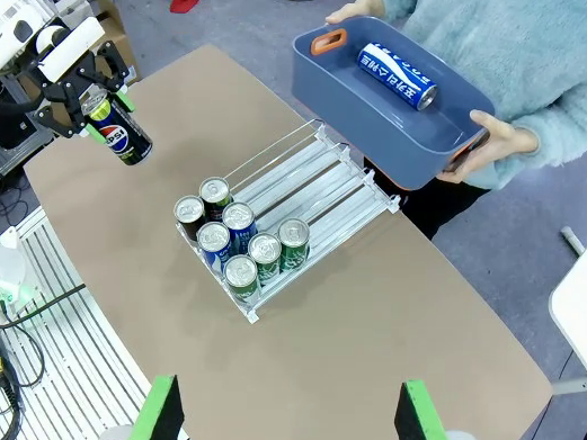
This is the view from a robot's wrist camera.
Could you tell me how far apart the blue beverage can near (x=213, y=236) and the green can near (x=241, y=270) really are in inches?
The distance is about 2.9in.
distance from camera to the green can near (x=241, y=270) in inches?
Roughly 24.3in.
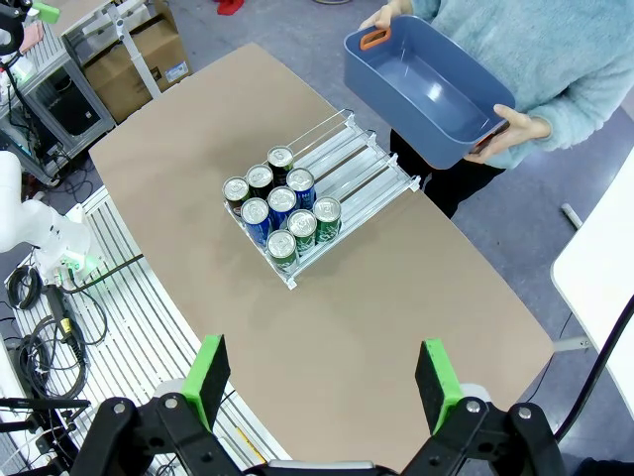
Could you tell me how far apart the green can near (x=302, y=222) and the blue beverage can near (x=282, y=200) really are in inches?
The distance is about 2.2in.
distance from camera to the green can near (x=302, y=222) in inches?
Roughly 24.7in.
